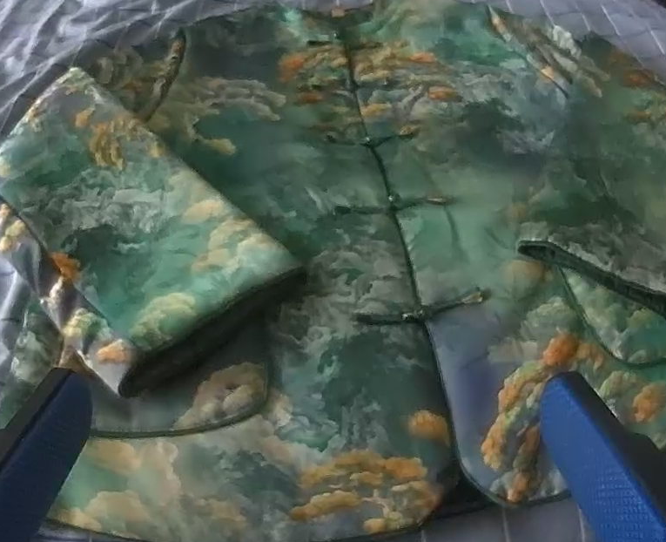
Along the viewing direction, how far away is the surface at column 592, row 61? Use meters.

about 0.499 meters

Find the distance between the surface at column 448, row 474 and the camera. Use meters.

about 0.280 meters

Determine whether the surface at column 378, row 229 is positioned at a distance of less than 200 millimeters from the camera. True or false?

false

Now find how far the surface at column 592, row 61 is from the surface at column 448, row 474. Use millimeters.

about 454 millimeters

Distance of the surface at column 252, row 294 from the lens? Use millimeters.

about 331 millimeters

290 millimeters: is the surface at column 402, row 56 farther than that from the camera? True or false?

true

